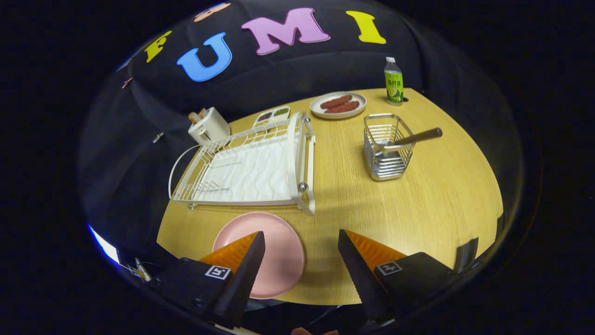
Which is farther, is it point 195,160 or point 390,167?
point 195,160

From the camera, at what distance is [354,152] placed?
336 mm

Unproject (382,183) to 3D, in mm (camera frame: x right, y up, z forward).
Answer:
(153, -22, 258)

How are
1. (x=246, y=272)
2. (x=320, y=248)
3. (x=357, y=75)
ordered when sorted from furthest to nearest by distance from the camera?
(x=357, y=75), (x=320, y=248), (x=246, y=272)

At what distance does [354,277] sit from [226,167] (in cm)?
48.5

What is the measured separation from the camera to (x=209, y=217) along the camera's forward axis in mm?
350

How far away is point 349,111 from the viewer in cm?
43.5

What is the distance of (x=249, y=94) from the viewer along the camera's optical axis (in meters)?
0.67

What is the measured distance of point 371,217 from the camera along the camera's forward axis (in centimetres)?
22.5

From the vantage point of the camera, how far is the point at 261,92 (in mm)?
666

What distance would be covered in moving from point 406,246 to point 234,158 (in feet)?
1.72

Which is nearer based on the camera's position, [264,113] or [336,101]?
[336,101]

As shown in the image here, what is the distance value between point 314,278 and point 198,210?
0.40 metres

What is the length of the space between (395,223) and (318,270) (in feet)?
0.49

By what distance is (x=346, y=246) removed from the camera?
0.12 m

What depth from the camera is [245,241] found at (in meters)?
0.12

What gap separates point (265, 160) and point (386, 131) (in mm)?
315

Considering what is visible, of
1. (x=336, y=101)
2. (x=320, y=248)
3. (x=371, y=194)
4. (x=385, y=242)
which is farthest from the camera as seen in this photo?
(x=336, y=101)

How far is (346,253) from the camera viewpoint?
0.374ft

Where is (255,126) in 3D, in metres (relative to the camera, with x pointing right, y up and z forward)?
(-0.190, 0.225, 0.587)

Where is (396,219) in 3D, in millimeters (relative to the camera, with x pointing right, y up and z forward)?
(156, -86, 205)

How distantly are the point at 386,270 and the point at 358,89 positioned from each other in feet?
2.78

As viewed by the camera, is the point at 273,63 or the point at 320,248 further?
the point at 273,63
